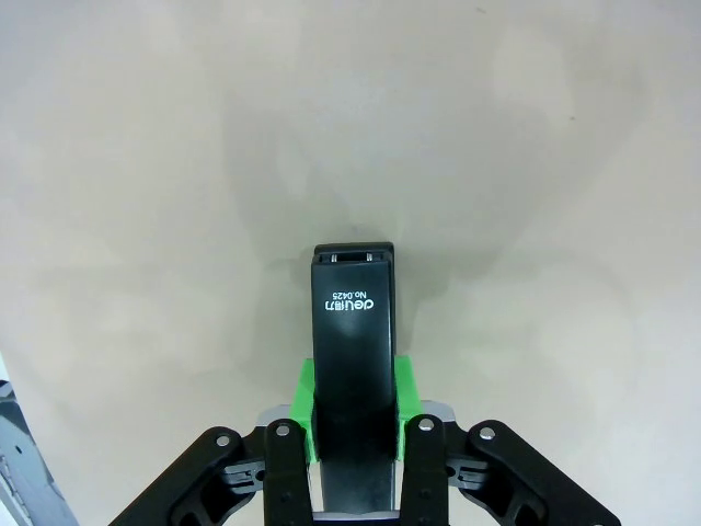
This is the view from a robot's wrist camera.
### What's the z-distance of point 77,510 from the camera?
about 247mm

### What's the z-distance of point 378,490 from the camera?
about 127mm

### What's the z-distance of point 337,445 from the camera?
about 126mm

### What's the z-distance of point 72,261 from the camera?
about 185mm

